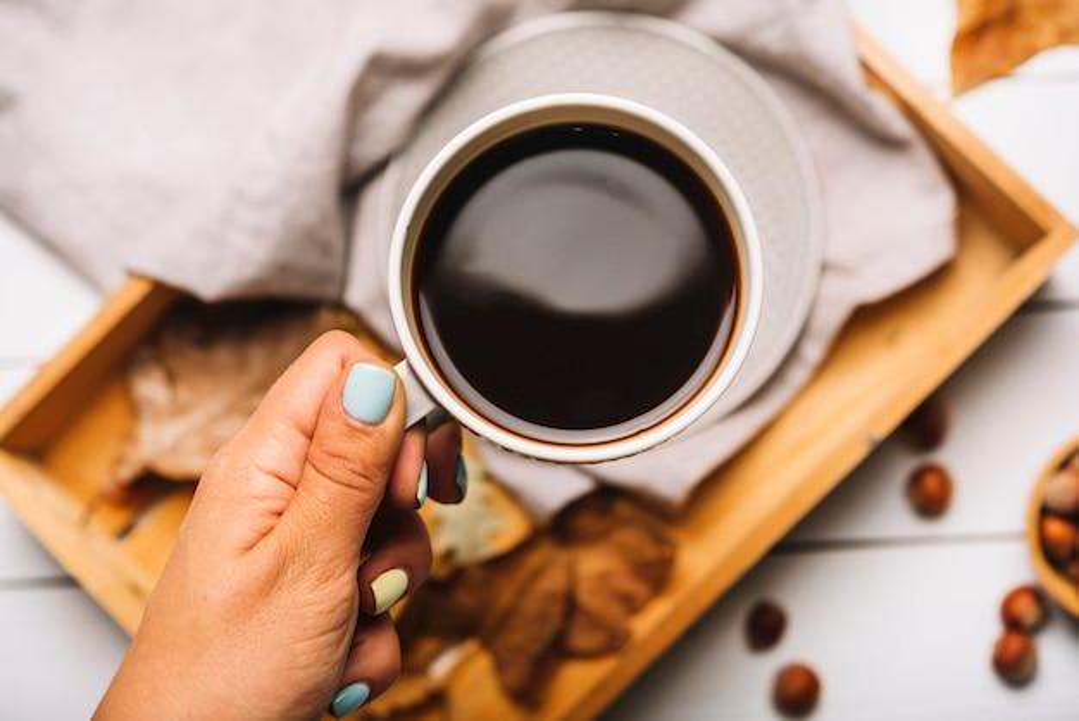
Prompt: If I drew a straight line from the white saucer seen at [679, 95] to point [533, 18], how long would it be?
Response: 5.2 cm.

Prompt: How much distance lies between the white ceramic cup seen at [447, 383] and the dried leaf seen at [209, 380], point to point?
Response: 13.3 cm.

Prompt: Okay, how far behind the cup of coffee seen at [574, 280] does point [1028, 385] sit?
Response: 12.2 cm.

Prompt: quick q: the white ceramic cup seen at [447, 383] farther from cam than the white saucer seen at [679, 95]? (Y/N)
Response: N.

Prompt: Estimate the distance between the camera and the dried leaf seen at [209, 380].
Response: 46.0 cm.

